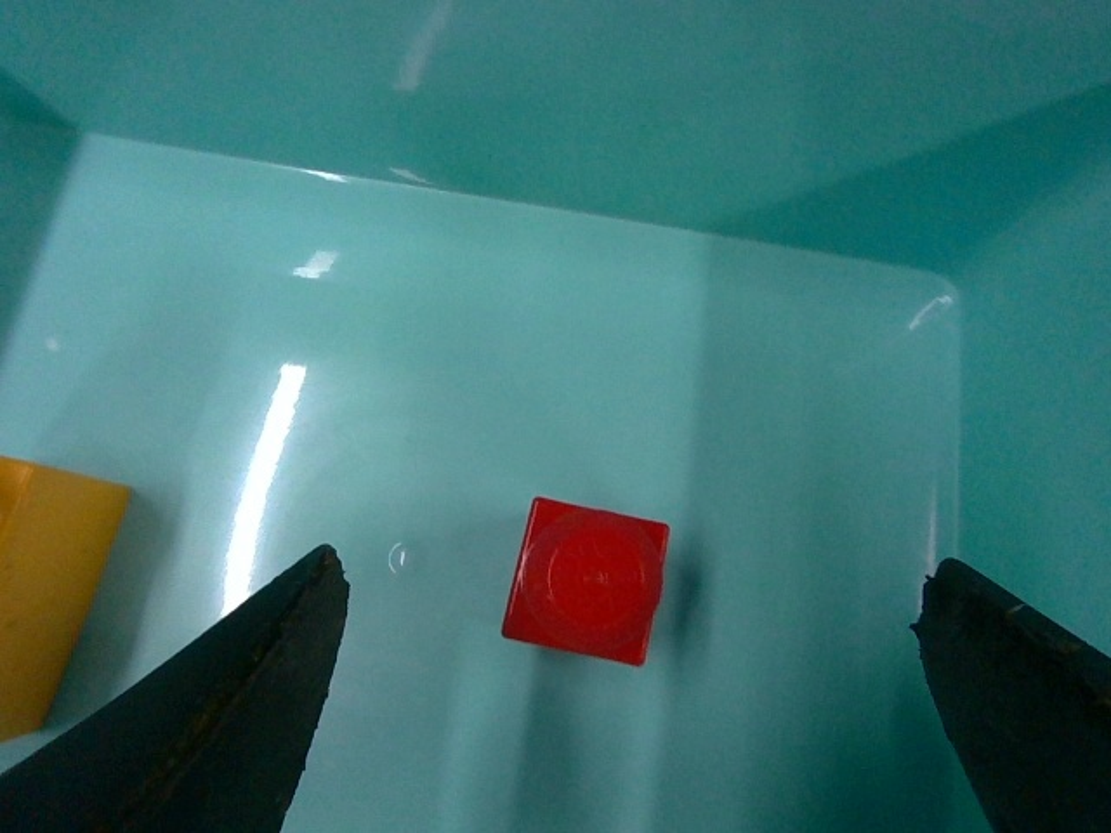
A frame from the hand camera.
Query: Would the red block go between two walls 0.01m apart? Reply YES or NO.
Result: NO.
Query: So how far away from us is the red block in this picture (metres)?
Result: About 0.140m.
